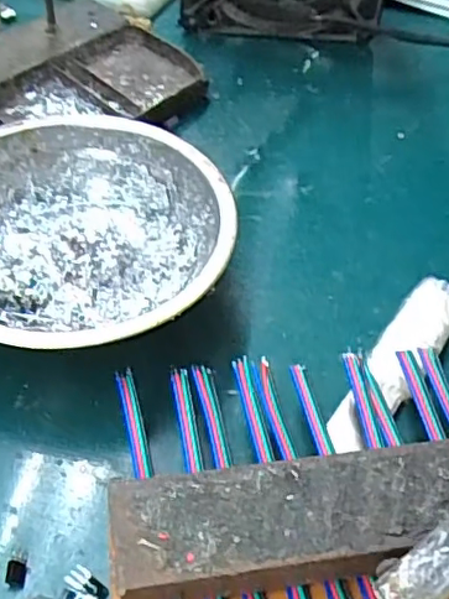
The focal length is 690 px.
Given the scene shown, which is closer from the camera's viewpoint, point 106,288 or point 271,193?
point 106,288

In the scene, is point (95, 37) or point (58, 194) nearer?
point (58, 194)

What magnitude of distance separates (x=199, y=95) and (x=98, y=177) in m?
0.100

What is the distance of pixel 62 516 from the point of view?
0.227 metres

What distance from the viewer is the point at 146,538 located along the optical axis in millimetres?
187

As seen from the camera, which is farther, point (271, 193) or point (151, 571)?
point (271, 193)

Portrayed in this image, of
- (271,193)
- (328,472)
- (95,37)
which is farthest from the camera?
(95,37)

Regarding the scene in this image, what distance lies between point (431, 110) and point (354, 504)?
267 millimetres

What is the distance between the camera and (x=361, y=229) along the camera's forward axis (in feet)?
1.083

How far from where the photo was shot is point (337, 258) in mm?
317

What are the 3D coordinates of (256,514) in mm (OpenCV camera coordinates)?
(9, 61, 195)

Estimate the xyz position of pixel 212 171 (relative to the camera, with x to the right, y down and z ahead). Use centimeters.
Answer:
(-0.6, -5.3, 29.2)

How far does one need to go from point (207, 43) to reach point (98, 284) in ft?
0.724

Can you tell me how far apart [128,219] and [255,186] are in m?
0.069

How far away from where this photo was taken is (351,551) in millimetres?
191

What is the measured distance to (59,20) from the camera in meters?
0.400

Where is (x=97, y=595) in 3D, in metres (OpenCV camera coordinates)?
(-0.039, 0.092, 0.207)

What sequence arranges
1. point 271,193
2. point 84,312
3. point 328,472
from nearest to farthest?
point 328,472, point 84,312, point 271,193

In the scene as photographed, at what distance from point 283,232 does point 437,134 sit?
0.116m

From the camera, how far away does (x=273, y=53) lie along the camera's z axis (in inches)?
17.10

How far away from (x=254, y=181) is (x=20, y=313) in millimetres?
139

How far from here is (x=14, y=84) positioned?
36.3 centimetres

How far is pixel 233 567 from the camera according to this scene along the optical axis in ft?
0.604
